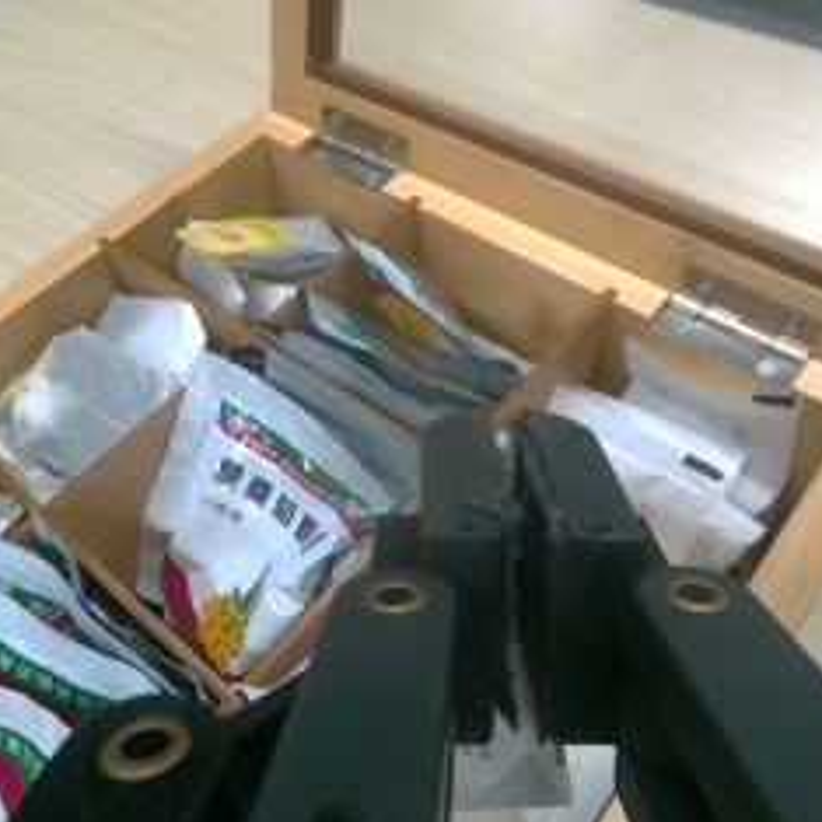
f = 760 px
Q: What width must the gripper clear to close on the metal hinge at (746, 330)?
A: 2.0 cm
Q: Looking at this picture, how long is the metal hinge at (746, 330)?
A: 3.7 cm
Q: Measure how far the metal hinge at (746, 330) and the wooden box at (582, 253) are from each other.
A: 5.0 cm
